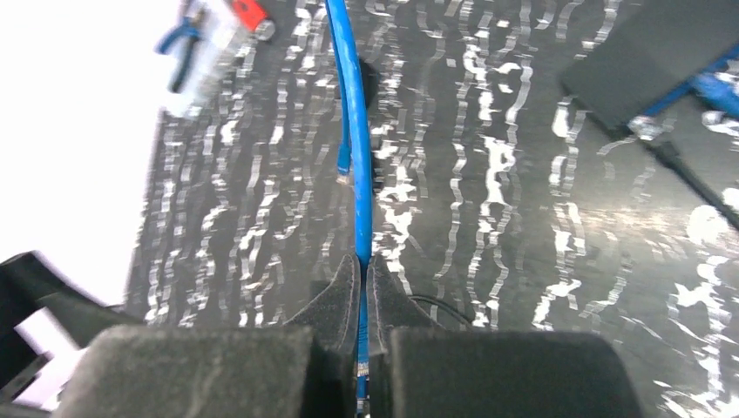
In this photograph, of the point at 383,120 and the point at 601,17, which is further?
the point at 383,120

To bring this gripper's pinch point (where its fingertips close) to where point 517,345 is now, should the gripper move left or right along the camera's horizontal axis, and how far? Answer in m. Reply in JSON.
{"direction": "right", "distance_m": 0.021}

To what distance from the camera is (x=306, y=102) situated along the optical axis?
0.515 m

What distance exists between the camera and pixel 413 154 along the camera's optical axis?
40.3 cm

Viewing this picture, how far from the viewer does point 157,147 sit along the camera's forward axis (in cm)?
75.5

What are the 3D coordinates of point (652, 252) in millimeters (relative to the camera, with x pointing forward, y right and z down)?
(273, 206, 29)

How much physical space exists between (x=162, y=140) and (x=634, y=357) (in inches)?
31.81

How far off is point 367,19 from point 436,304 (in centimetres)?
35.6

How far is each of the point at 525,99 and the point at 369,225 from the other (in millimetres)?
275

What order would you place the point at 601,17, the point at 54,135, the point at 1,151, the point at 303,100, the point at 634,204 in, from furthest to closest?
the point at 54,135 > the point at 1,151 > the point at 303,100 > the point at 601,17 > the point at 634,204

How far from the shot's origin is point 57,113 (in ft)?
2.184

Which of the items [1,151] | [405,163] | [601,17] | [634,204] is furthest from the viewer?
[1,151]

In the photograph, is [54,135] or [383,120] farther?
[54,135]

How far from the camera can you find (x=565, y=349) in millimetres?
33

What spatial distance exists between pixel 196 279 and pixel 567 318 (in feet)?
1.748

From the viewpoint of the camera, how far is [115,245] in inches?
29.95

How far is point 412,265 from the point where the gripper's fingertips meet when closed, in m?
0.243

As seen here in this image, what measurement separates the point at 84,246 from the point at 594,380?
0.893 meters

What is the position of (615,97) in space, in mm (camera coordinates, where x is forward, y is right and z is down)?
(278, 183, -86)

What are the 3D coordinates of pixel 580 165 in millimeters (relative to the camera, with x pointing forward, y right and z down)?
(309, 173, -39)

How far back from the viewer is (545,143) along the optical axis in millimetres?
327

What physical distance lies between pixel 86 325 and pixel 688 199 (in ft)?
1.632

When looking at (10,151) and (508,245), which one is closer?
(508,245)

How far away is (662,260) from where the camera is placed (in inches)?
10.57

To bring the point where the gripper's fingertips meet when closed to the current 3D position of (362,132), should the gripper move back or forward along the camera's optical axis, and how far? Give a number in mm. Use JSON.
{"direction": "back", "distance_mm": 24}

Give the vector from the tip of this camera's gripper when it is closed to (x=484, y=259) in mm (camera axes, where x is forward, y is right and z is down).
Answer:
(194, 111, 25)

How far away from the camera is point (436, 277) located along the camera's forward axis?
1.206ft
